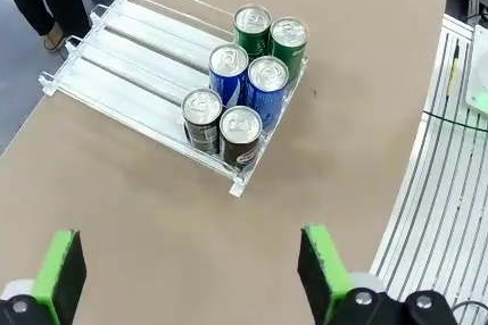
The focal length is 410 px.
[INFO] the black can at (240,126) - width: 1.9 inches.
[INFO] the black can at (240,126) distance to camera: 19.6 inches.
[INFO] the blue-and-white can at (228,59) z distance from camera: 20.5 inches.
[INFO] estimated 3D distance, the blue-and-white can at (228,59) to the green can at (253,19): 2.9 inches.
